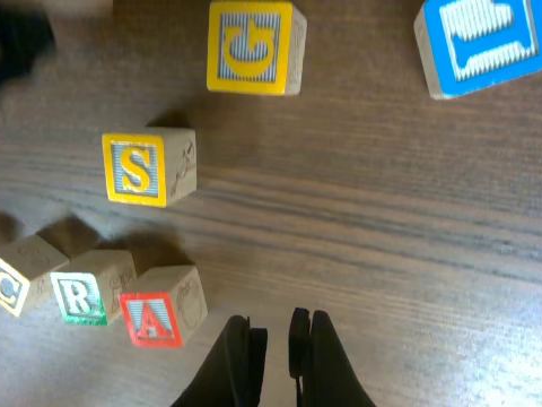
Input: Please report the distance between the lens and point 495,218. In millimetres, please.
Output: 154
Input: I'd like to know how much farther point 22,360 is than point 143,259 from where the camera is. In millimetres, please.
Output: 55
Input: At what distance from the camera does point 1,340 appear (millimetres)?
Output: 260
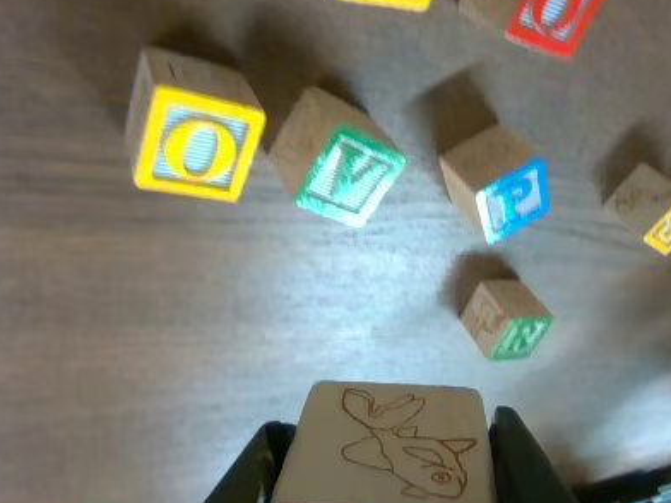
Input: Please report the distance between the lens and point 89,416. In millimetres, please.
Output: 250
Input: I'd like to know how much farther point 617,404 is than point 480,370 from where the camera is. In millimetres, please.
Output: 120
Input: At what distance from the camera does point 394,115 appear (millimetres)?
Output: 207
